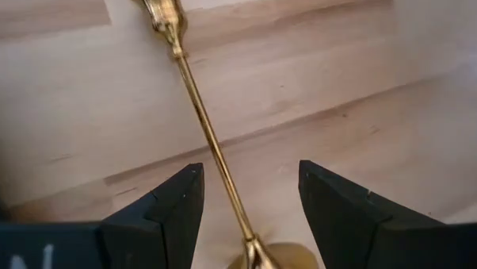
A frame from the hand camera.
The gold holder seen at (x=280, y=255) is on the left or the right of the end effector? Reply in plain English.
Right, I think.
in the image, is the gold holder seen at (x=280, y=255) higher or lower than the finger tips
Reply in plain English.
The gold holder seen at (x=280, y=255) is lower in the image.
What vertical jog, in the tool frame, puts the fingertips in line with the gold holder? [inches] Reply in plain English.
Offset is 4.1 inches down.
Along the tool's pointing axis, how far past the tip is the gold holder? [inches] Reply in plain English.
Roughly 2.2 inches.
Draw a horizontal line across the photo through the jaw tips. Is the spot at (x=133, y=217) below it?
Yes.
